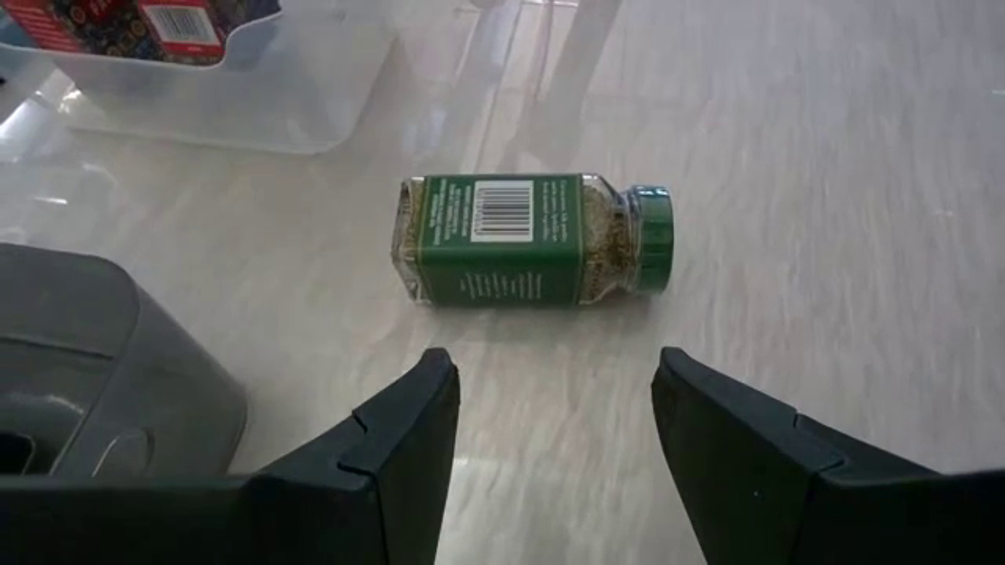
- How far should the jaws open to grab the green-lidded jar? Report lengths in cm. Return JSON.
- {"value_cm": 5.3}
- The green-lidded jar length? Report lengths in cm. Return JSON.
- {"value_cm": 10.6}
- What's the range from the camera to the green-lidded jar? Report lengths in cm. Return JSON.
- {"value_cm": 19.0}
